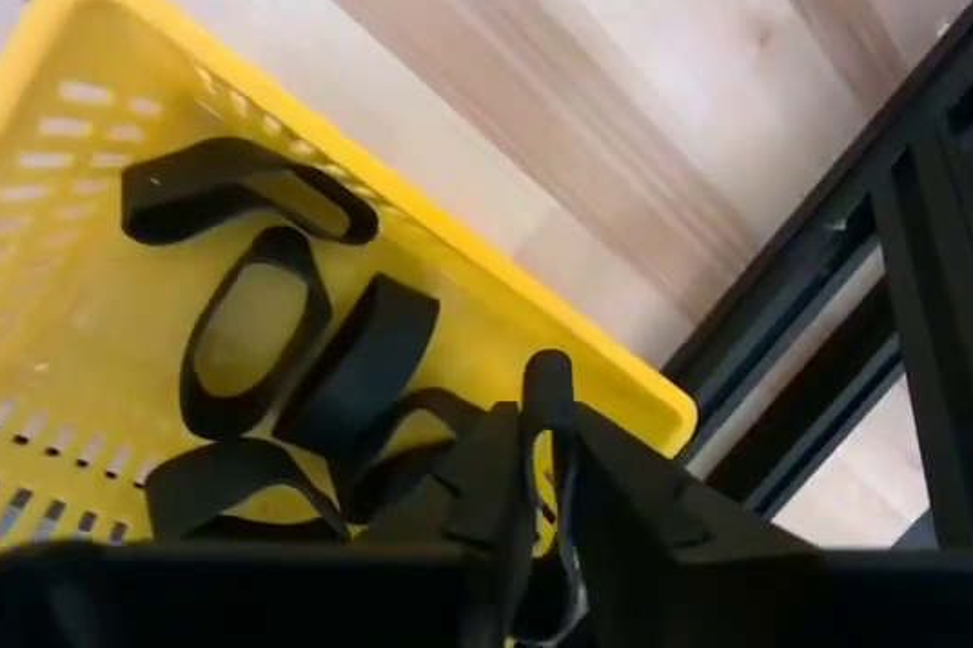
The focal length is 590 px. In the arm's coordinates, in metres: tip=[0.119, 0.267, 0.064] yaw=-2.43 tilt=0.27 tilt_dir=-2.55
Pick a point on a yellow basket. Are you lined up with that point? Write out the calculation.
Yellow basket: at (104, 176)
Going straight down, the gripper lands at: (455, 294)
Gap right in the image ≈ -0.082 m
Gap up in the image ≈ 0.039 m
Image right, in the arm's axes = (cos(yaw), sin(yaw)) = (cos(-2.43), sin(-2.43)) = (-0.757, -0.653)
Image up, in the arm's axes = (-sin(yaw), cos(yaw)) = (0.653, -0.757)
Move = gap right · image right + gap up · image up = -0.082 · (-0.757, -0.653) + 0.039 · (0.653, -0.757) = (0.088, 0.024) m
Target = tip + move = (0.119, 0.267) + (0.088, 0.024) = (0.207, 0.291) m
Length of the move = √(0.088² + 0.024²) = 0.091 m
Lined up (within 0.02 m)? 0.091 ≥ 0.02, so no
